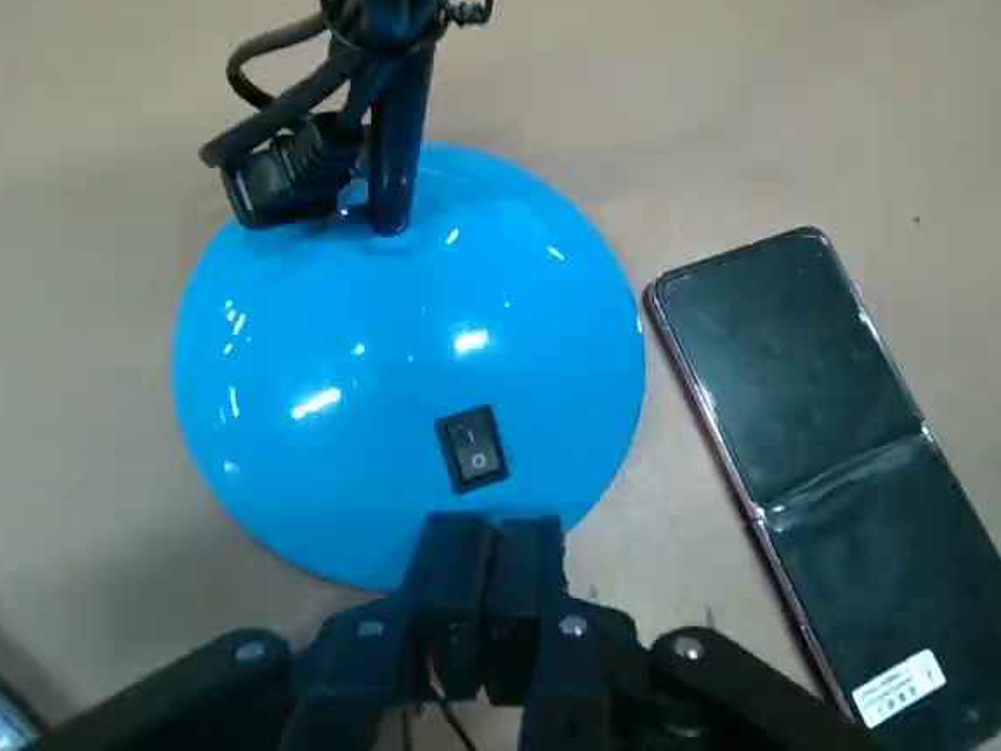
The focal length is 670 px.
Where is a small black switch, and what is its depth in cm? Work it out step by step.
Pixel: (467, 434)
Endpoints: (463, 413), (482, 484)
Span in pixels = sqrt((482 - 463)^2 + (484 - 413)^2) = 73 px
Actual span ≈ 2.0 cm
Depth = focal length * actual span / span in pixels = 670 * 2.0 / 73 = 18.4 cm
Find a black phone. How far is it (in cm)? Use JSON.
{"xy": [925, 642], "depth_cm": 20.6}
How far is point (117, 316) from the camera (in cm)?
19.6
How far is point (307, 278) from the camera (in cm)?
19.3
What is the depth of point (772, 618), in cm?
20.7
